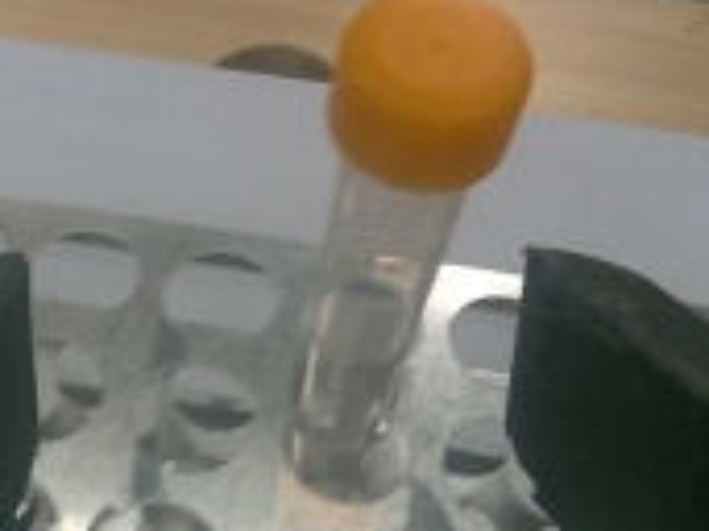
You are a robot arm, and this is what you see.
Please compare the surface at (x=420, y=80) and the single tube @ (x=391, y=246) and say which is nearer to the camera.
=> the surface at (x=420, y=80)
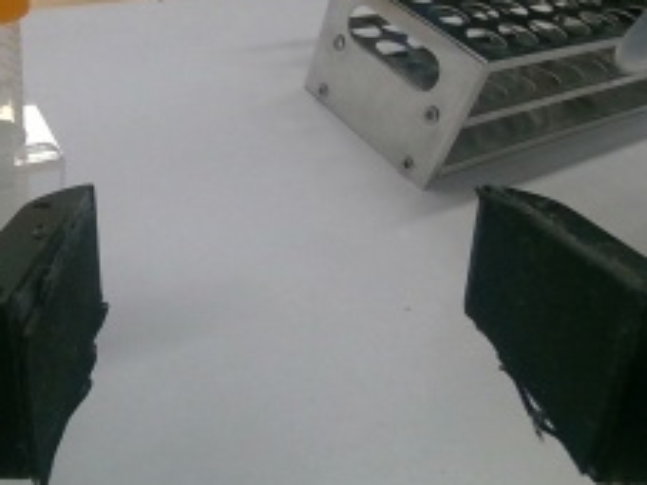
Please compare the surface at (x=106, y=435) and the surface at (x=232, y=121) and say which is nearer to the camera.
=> the surface at (x=106, y=435)
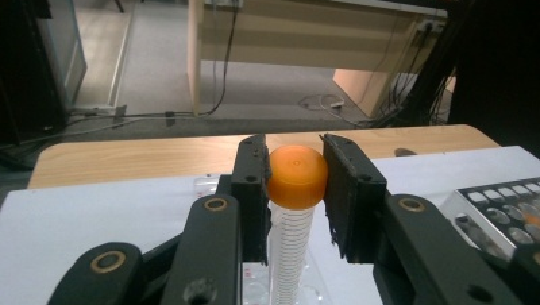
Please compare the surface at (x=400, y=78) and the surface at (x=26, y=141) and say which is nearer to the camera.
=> the surface at (x=26, y=141)
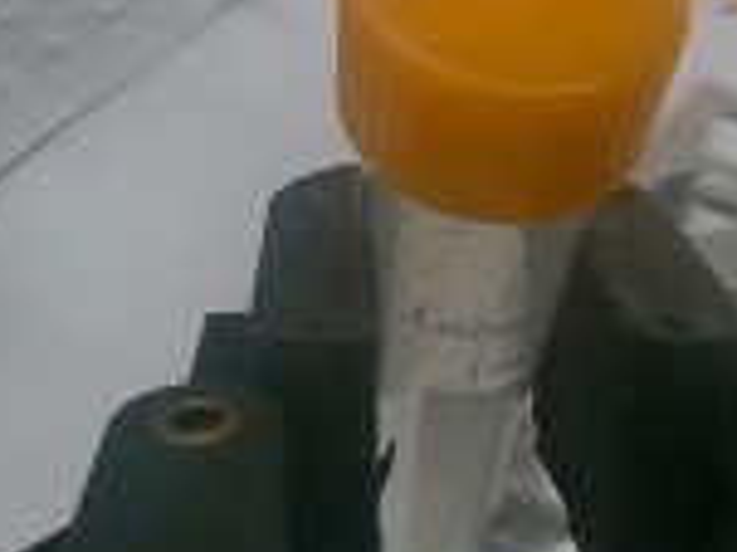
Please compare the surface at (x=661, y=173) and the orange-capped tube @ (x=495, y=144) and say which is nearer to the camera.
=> the orange-capped tube @ (x=495, y=144)
